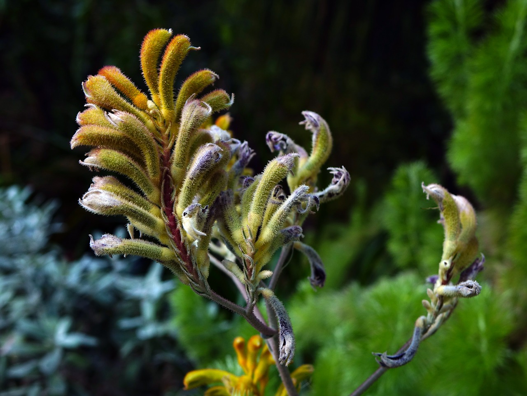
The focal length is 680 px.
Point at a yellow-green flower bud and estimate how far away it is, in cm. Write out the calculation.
Pixel: (122, 168)
Opposite edges: (91, 150), (158, 192)
Span in the image = sqrt((158 - 91)^2 + (192 - 150)^2) = 79 px
Actual span: about 2.7 cm
Distance = focal length * actual span / span in the image = 680 * 2.7 / 79 = 23.2 cm
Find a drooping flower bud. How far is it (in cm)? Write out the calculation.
Pixel: (454, 231)
Opposite edges: (444, 187), (460, 271)
Span in the image = sqrt((460 - 444)^2 + (271 - 187)^2) = 86 px
Actual span: about 3.4 cm
Distance = focal length * actual span / span in the image = 680 * 3.4 / 86 = 26.9 cm
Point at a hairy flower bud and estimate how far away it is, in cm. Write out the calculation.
Pixel: (131, 247)
Opposite edges: (89, 242), (175, 255)
Span in the image = sqrt((175 - 89)^2 + (255 - 242)^2) = 87 px
Actual span: about 2.9 cm
Distance = focal length * actual span / span in the image = 680 * 2.9 / 87 = 22.7 cm
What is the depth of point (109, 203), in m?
0.228
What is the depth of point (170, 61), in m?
0.251
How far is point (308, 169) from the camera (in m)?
0.276
